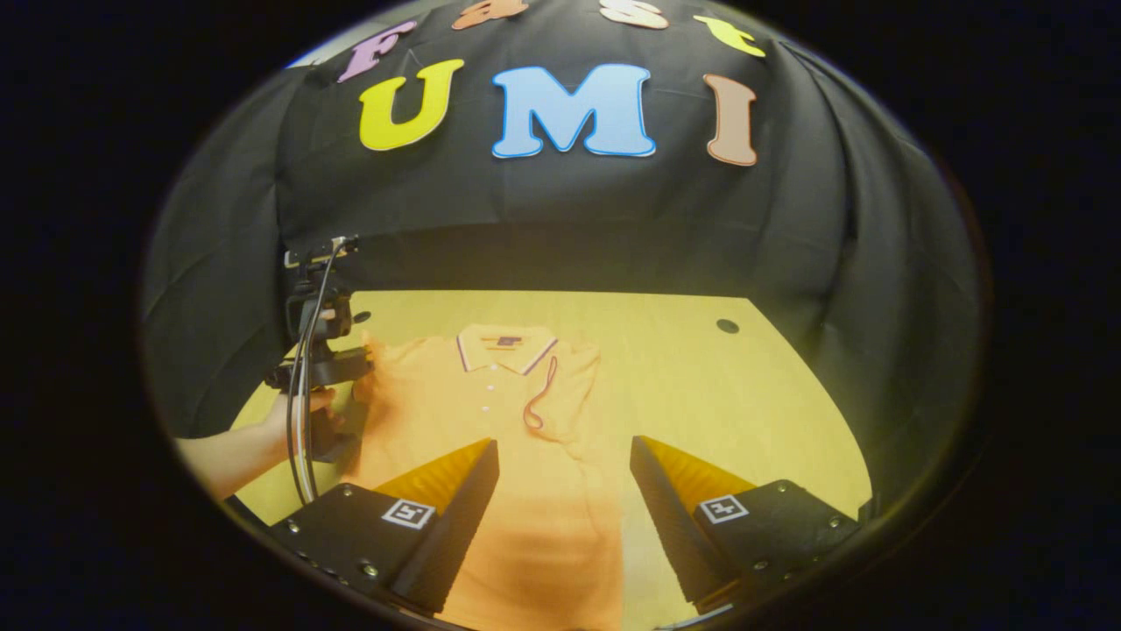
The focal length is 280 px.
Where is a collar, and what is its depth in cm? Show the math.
Location: (480, 336)
Edge pixels: (458, 347), (548, 351)
Span in the image = sqrt((548 - 458)^2 + (351 - 347)^2) = 90 px
Real span ≈ 15.6 cm
Distance from the camera = focal length * real span / span in the image = 280 * 15.6 / 90 = 48.5 cm
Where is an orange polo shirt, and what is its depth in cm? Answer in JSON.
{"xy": [496, 384], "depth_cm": 39.5}
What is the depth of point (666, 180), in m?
0.52
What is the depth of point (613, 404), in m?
0.37
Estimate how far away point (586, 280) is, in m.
0.66
